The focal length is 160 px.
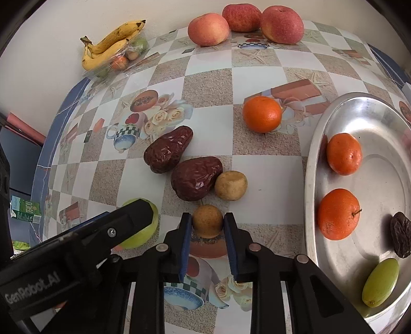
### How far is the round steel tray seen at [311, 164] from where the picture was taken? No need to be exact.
approx. 9 centimeters

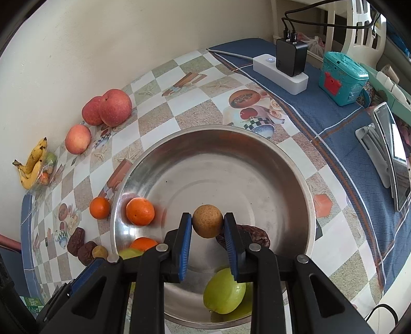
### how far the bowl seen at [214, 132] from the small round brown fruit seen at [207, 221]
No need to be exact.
approx. 11 centimeters

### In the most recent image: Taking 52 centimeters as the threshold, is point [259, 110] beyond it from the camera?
no

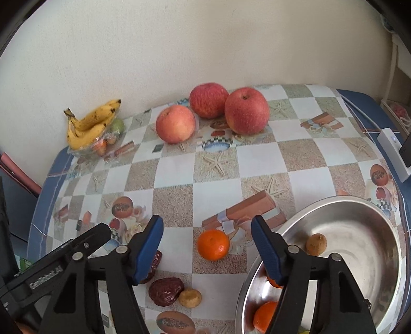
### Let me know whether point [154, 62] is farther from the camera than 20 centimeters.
yes

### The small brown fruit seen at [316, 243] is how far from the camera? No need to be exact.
approx. 12 centimeters

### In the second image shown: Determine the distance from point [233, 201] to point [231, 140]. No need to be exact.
approx. 7 centimeters

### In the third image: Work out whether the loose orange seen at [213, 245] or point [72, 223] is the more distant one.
point [72, 223]

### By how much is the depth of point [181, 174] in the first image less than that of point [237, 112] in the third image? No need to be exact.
10 centimeters

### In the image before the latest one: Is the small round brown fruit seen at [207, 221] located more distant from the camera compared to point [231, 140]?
no

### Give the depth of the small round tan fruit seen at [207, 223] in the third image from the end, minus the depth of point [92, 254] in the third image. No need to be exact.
-9 centimeters

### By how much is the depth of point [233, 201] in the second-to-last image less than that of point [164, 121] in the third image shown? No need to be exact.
7 centimeters

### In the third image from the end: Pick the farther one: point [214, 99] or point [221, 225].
point [214, 99]

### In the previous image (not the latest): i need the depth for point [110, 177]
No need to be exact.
approx. 23 centimeters

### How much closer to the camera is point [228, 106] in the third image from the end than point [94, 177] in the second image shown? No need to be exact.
8 centimeters

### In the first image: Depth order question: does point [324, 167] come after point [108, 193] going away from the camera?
no

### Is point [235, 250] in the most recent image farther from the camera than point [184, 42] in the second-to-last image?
no

